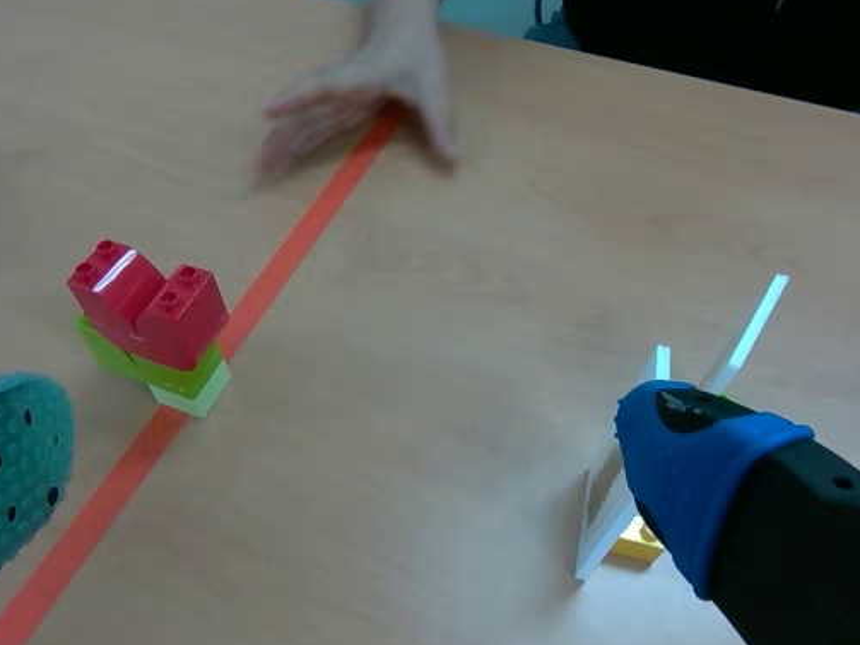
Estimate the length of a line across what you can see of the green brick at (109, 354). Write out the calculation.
Actual size ≈ 4.4 cm
Endpoints: (76, 328), (140, 380)
Apparent size = √((140 - 76)² + (380 - 328)²) = 82 px
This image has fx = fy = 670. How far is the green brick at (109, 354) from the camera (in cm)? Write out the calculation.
Depth = focal length · actual size / apparent size = 670 · 4.4 / 82 = 36.0 cm
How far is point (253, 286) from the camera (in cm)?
44.5
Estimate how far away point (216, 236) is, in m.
0.471
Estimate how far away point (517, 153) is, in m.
0.522
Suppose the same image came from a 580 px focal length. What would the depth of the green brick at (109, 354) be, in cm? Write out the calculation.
Depth = focal length · actual size / apparent size = 580 · 4.4 / 82 = 31.1 cm
